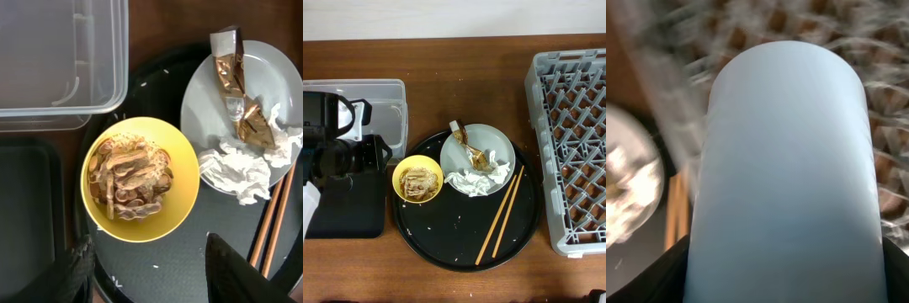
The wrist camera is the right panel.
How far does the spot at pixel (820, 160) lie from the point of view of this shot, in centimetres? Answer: 7.6 cm
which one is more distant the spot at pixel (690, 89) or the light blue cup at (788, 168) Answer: the spot at pixel (690, 89)
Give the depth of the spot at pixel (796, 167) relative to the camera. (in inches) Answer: 2.9 in
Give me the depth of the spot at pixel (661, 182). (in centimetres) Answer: 38.5 cm
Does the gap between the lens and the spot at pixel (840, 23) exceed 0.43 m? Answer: no
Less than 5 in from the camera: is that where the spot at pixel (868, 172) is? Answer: yes
